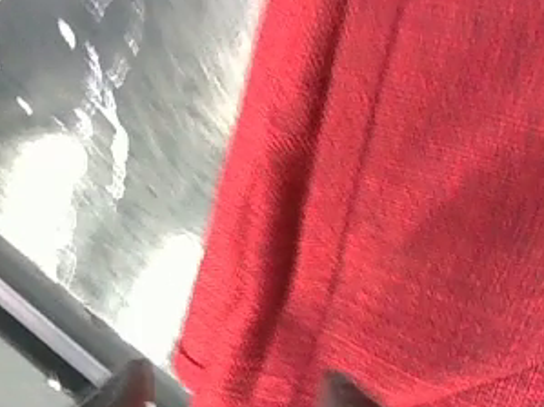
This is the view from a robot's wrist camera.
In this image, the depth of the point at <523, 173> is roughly 13cm.
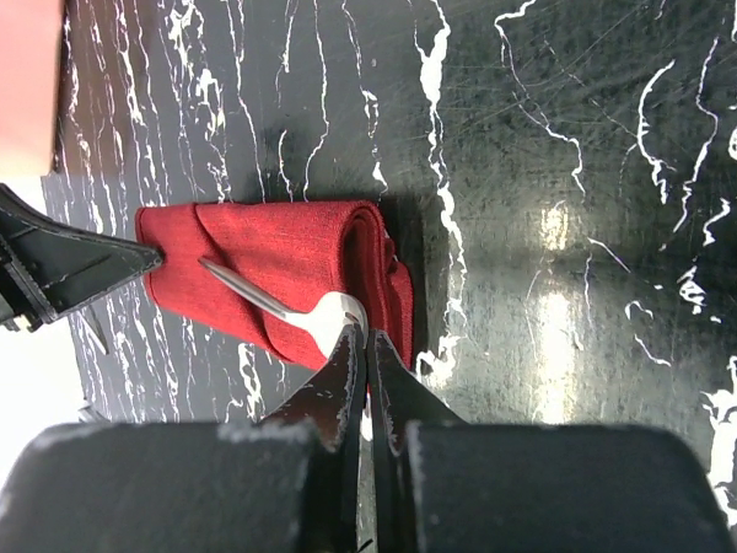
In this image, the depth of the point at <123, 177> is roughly 46cm.
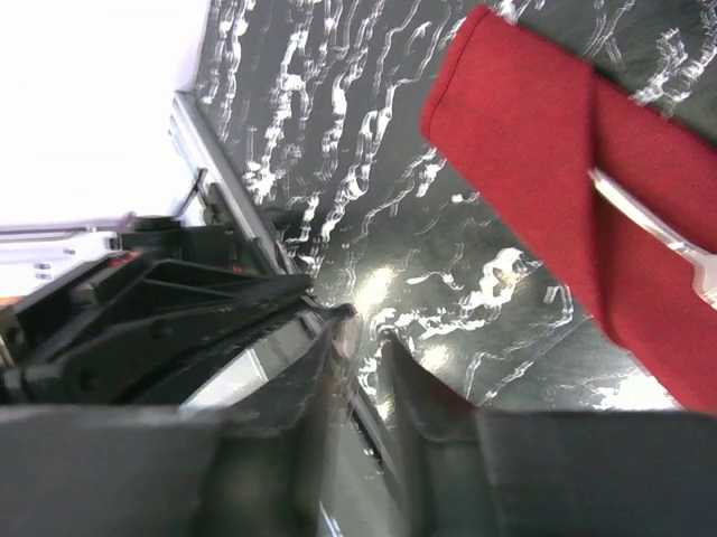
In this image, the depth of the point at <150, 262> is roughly 22cm.
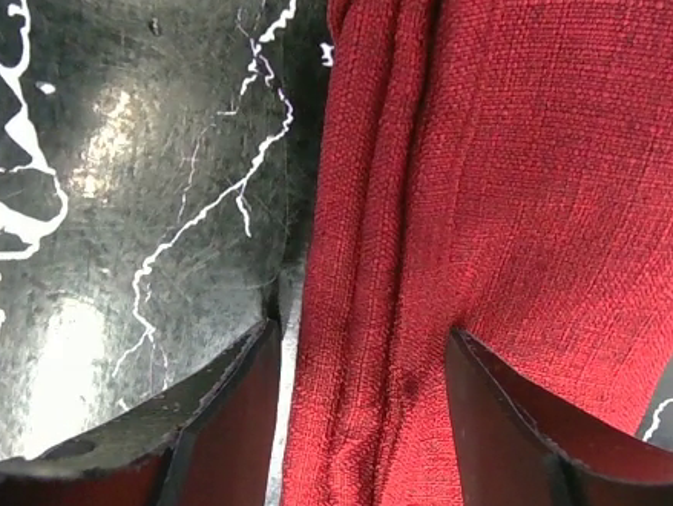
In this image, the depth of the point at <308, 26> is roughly 12cm.
